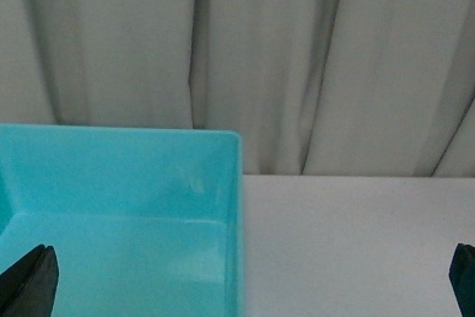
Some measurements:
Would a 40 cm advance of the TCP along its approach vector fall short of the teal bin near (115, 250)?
no
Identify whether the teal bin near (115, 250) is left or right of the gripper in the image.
left
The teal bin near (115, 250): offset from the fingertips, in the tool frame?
8.9 cm to the left; 24.6 cm down; 27.3 cm forward
